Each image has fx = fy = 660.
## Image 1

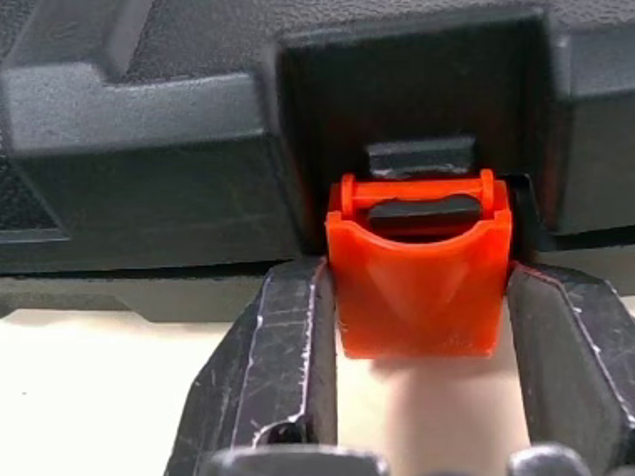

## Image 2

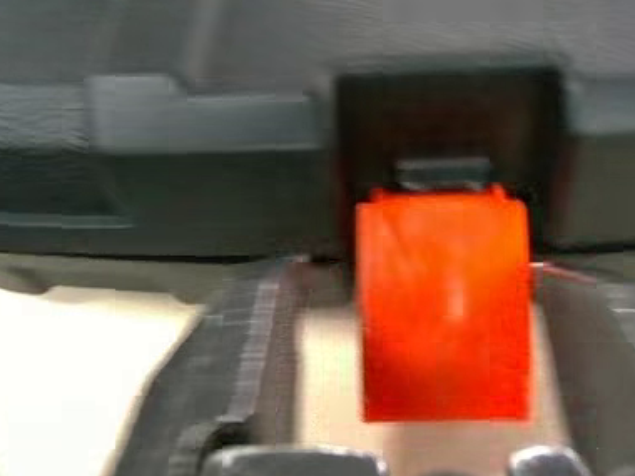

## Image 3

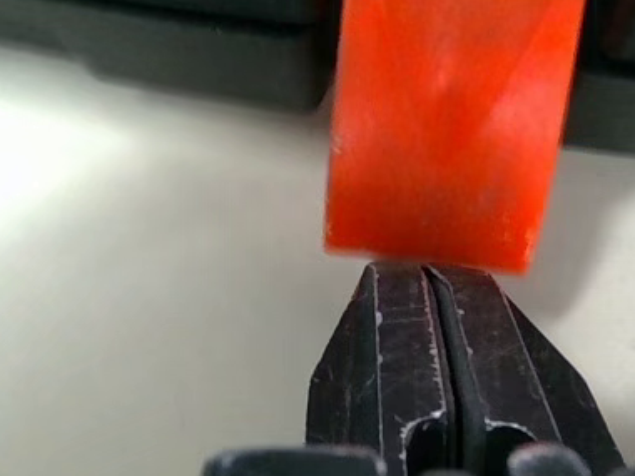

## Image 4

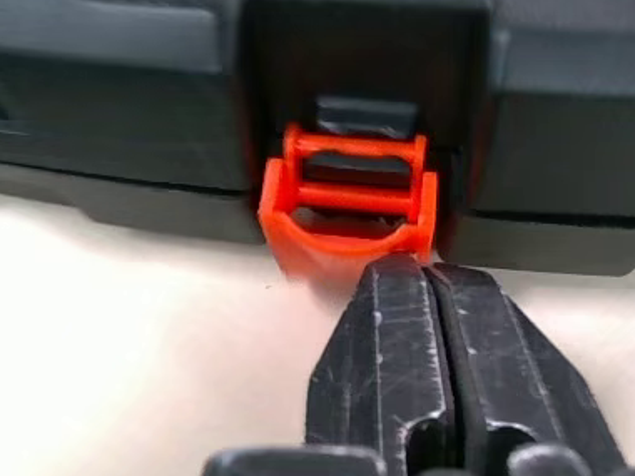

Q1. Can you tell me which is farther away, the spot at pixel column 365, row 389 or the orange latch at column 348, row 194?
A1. The orange latch at column 348, row 194 lies farther out.

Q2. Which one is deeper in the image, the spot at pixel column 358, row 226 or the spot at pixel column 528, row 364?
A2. the spot at pixel column 358, row 226

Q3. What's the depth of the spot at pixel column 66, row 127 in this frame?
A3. 0.11m.

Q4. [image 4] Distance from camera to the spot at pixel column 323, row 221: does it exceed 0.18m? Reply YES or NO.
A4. NO.

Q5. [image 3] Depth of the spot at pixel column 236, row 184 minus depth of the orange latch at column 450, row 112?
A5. Estimated 0.03m.

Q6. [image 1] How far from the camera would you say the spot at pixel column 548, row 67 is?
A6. 0.08m or so.

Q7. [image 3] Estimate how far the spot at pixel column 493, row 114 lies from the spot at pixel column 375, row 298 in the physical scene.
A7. My estimate is 0.03m.

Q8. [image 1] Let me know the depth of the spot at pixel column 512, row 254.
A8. I'd say 0.10m.

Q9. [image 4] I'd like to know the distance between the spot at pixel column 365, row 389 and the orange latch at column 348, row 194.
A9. Straight line: 0.04m.

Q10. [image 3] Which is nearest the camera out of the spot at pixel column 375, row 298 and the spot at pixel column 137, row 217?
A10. The spot at pixel column 375, row 298 is closest.

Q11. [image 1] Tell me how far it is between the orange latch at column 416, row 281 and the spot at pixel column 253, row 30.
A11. About 0.04m, straight-line.

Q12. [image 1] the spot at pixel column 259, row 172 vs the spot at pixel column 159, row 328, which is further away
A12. The spot at pixel column 159, row 328 is further.

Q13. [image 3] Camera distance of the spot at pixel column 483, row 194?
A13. I'd estimate 0.09m.

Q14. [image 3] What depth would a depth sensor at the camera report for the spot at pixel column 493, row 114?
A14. I'd say 0.08m.

